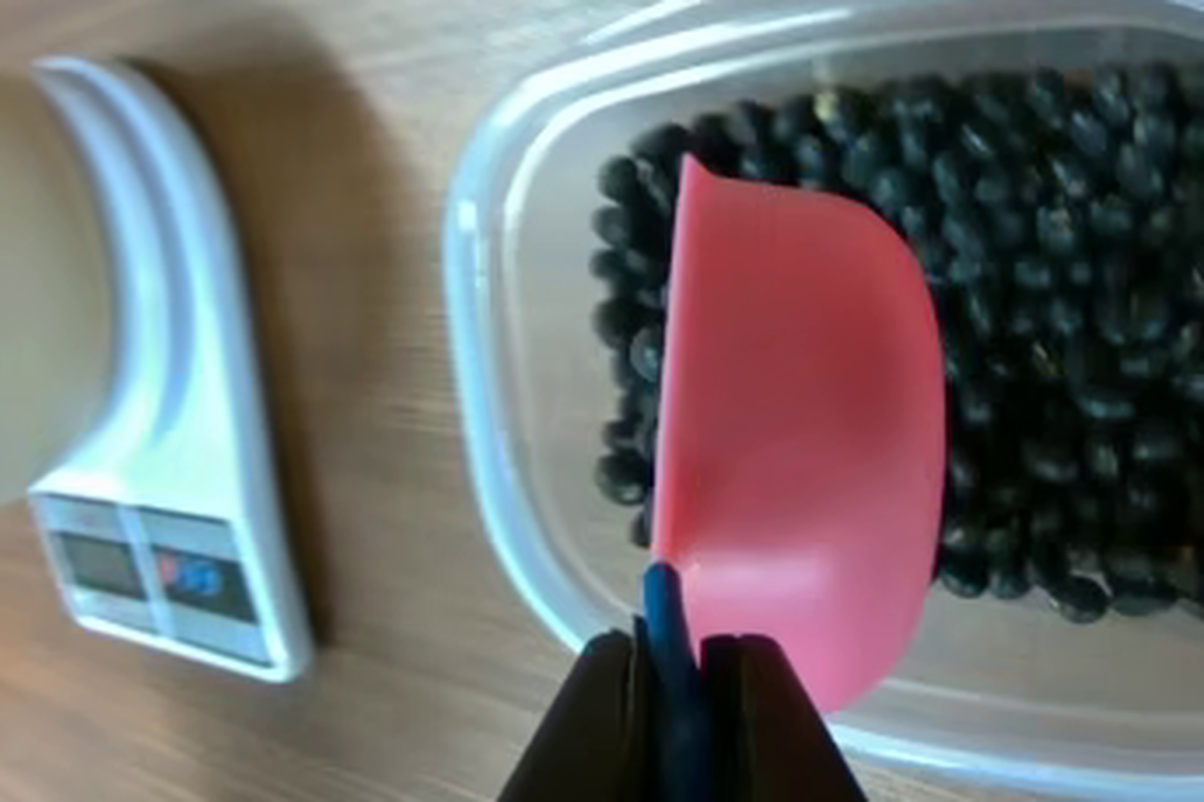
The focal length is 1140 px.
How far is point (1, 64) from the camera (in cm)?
46.1
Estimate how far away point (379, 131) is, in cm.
33.1
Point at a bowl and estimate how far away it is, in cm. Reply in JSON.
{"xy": [1170, 712], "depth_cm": 15.6}
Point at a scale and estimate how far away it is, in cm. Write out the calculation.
Position in the image: (159, 502)
Edges: (74, 61), (187, 656)
Span in the image = sqrt((187 - 74)^2 + (656 - 61)^2) = 606 px
Real span ≈ 21.6 cm
Depth = focal length * real span / span in the image = 1140 * 21.6 / 606 = 40.6 cm
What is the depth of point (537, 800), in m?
0.065
